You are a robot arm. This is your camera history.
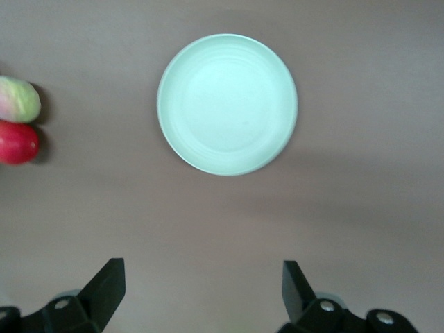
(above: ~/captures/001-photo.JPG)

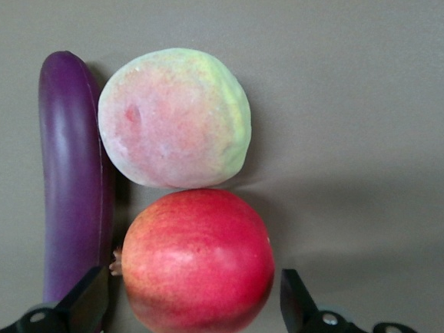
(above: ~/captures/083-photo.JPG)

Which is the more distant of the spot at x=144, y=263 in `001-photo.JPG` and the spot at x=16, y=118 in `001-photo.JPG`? the spot at x=144, y=263 in `001-photo.JPG`
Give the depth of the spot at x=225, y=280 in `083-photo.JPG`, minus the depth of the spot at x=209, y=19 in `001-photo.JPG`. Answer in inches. -11.8 inches
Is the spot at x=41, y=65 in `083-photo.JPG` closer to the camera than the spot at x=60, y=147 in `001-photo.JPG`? yes
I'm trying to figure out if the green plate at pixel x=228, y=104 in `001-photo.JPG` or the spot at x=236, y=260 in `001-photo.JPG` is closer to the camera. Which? the green plate at pixel x=228, y=104 in `001-photo.JPG`
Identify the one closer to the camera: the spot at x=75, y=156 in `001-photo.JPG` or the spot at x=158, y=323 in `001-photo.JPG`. the spot at x=75, y=156 in `001-photo.JPG`
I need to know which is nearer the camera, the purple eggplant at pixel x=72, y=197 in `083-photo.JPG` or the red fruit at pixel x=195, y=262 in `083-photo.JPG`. the red fruit
